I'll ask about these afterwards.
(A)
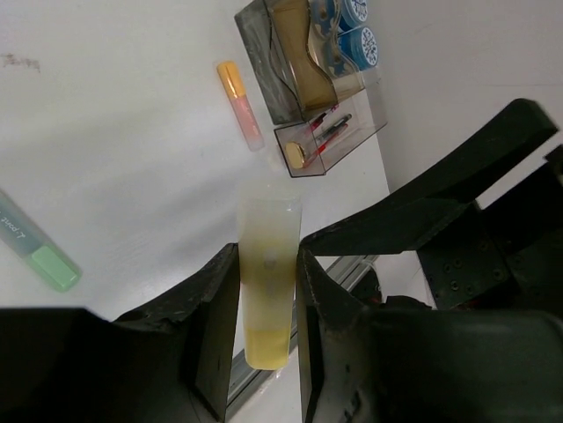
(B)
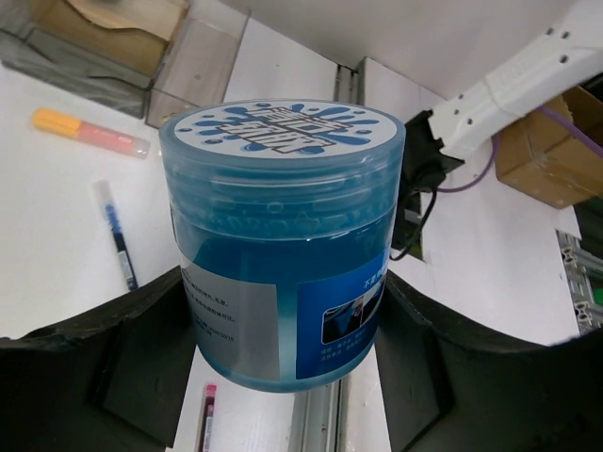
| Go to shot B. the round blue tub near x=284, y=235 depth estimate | 8.1 cm. |
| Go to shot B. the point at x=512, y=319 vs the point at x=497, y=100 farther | The point at x=512, y=319. |
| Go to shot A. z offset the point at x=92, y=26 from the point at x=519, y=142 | 19.0 cm. |
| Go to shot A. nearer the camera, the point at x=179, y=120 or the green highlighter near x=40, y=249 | The green highlighter near x=40, y=249. |
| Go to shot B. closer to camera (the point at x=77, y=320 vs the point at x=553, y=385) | The point at x=553, y=385. |
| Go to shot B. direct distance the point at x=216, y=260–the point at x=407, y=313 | 4.9 cm. |
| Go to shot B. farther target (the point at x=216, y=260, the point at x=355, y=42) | The point at x=355, y=42. |
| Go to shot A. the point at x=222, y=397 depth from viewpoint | 11.1 cm. |
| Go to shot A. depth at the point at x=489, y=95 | 59.5 cm. |
